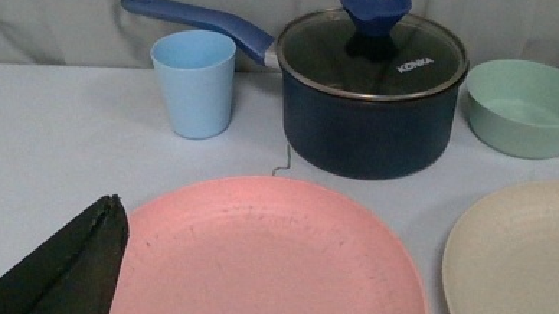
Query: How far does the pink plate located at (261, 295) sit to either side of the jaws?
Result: Left: 3cm.
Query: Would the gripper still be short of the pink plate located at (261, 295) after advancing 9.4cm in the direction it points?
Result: Yes.
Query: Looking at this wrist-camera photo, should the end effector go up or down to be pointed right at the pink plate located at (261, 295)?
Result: Down.
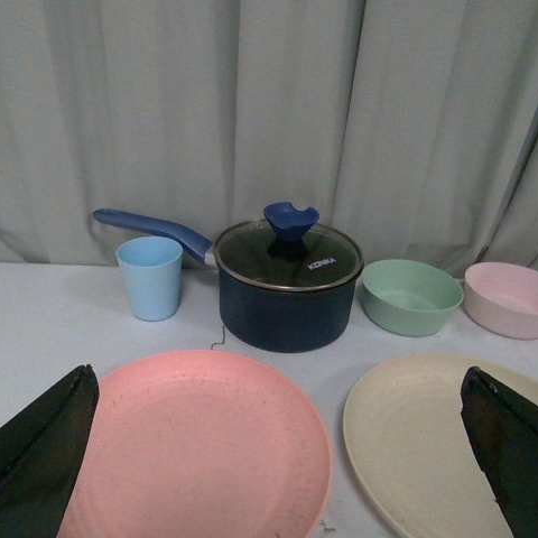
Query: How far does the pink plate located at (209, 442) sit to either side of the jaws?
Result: Left: 3cm.
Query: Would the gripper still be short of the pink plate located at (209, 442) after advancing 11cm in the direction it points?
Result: Yes.
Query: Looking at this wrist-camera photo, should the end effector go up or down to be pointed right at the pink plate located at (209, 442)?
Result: Down.
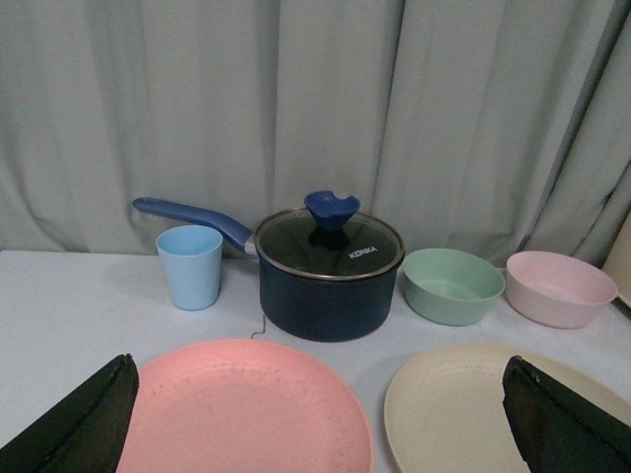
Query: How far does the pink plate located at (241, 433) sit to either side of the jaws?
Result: Left: 3cm.
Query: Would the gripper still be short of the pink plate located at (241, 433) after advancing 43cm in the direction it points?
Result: No.
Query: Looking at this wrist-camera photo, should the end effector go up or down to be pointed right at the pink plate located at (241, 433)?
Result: Down.
